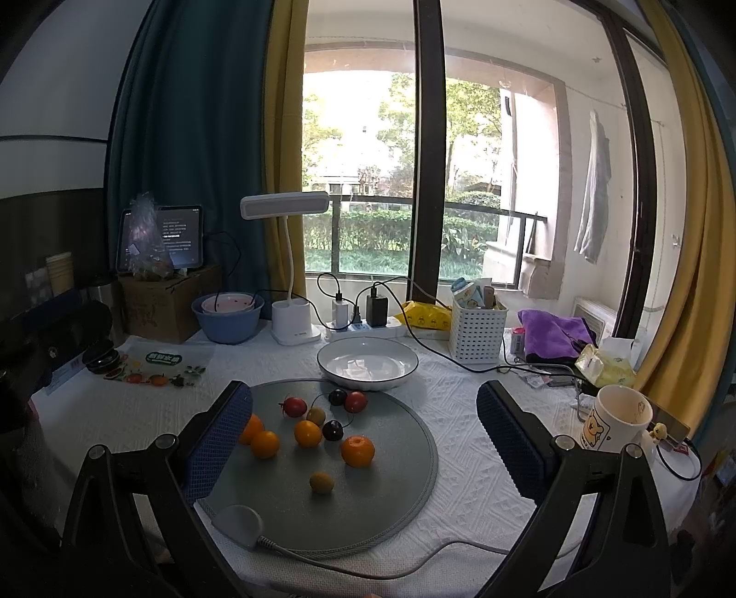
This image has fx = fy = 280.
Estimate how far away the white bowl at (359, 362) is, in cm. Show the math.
Actual span ≈ 17.3 cm
Opposite edges: (317, 361), (417, 366)
Span in the image = √((417 - 317)² + (366 - 361)²) = 100 px
Depth = focal length · actual span / span in the image = 280 · 17.3 / 100 = 48.4 cm
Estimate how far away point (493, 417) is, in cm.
9.1
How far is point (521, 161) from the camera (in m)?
1.773
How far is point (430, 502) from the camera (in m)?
0.239
